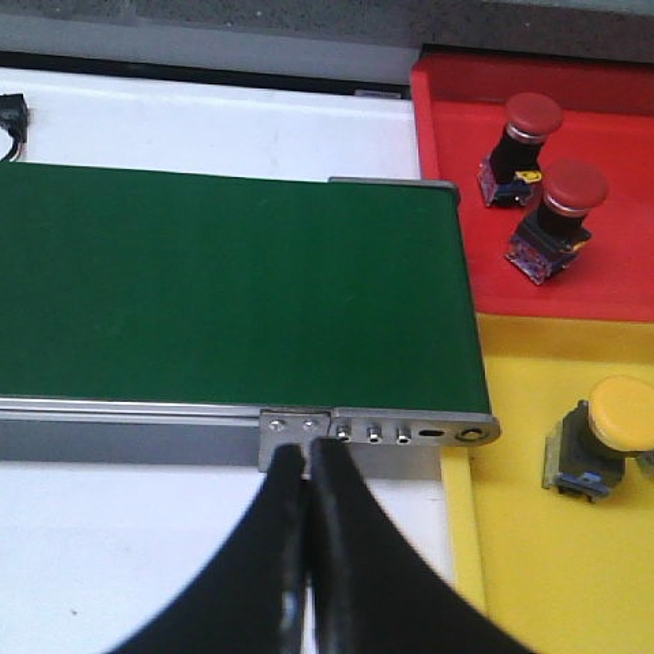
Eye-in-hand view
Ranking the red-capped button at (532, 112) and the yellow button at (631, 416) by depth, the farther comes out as the red-capped button.
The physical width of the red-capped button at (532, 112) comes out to 3 cm.
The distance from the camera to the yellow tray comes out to 34 cm.
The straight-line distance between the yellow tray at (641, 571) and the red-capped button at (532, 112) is 28 cm.
